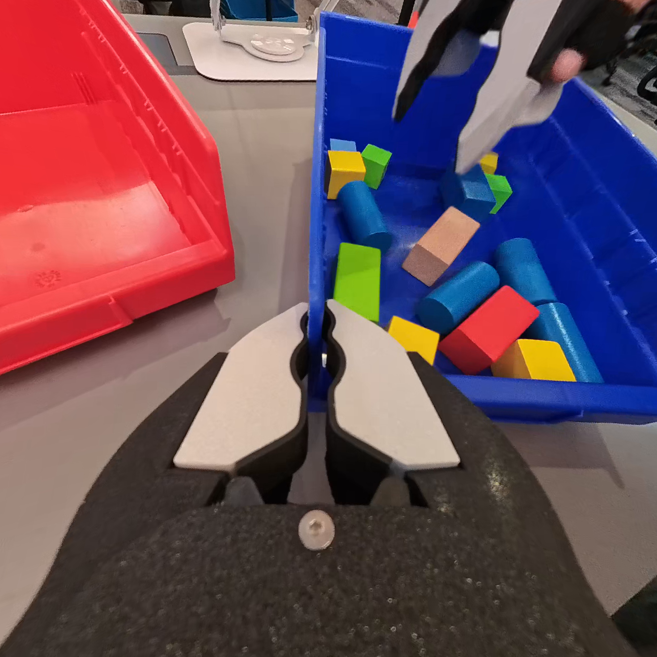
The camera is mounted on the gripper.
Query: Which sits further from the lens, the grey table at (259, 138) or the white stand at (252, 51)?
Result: the white stand
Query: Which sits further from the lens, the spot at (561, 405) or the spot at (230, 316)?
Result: the spot at (230, 316)
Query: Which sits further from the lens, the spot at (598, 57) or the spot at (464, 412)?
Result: the spot at (598, 57)
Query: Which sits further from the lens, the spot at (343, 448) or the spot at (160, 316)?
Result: the spot at (160, 316)
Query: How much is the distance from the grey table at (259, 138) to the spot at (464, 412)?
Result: about 0.341 m
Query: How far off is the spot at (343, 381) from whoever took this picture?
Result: about 0.084 m
